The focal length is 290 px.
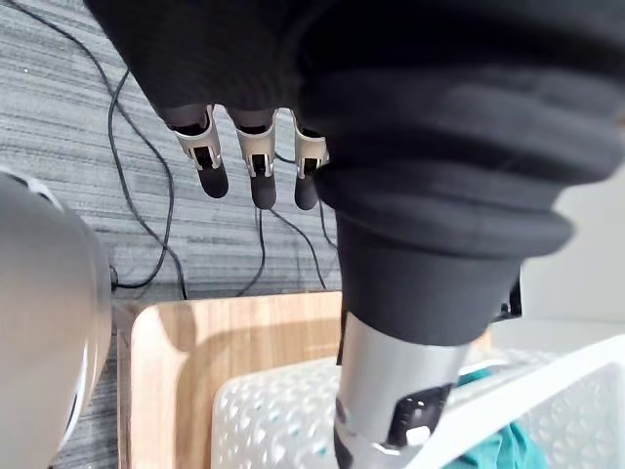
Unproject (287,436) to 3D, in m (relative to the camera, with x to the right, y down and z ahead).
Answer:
(-0.012, 0.070, 0.107)

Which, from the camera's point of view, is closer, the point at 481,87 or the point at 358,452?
the point at 481,87

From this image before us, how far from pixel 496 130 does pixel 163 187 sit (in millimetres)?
622

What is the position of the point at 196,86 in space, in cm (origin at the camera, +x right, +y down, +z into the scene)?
(-3.1, -4.0, 7.5)

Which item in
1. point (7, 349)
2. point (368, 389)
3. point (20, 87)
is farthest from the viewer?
point (20, 87)

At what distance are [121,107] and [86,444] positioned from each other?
566mm

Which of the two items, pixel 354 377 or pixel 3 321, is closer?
pixel 354 377

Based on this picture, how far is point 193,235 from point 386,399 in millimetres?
592

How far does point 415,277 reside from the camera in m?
0.05

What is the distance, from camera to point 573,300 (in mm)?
1146

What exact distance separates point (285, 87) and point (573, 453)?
302mm

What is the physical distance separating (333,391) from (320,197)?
114 millimetres

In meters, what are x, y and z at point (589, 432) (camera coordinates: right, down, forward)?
(0.189, 0.131, 0.202)

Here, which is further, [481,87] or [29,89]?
[29,89]

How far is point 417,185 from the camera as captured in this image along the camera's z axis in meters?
0.05

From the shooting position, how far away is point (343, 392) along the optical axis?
7.1 cm

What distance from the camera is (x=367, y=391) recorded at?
63 mm

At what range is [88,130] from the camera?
50.5cm

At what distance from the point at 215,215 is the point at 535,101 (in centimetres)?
63.1

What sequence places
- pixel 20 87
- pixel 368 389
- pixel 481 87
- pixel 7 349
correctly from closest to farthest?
1. pixel 481 87
2. pixel 368 389
3. pixel 7 349
4. pixel 20 87

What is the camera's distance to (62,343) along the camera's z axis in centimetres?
15.5

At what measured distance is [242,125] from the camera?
0.435 ft

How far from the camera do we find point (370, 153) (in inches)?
1.92
